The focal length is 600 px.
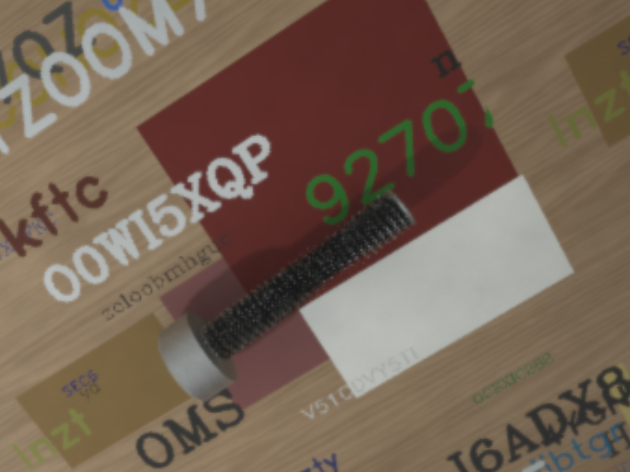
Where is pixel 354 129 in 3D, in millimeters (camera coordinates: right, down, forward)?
(16, -49, 280)

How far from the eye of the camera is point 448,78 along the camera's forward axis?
0.28m

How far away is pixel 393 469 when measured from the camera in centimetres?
33.0

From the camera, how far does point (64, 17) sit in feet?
0.80

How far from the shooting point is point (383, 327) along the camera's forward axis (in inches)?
12.14

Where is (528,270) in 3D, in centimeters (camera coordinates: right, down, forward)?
(10.0, 1.6, 31.5)

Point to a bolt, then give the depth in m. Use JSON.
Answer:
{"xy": [216, 342], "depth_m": 0.266}

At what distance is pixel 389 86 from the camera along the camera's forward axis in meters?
0.28

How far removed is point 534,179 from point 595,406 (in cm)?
12.7

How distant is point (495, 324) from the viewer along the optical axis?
319mm

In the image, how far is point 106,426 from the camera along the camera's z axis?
0.29 meters

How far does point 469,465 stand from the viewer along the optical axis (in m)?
0.34
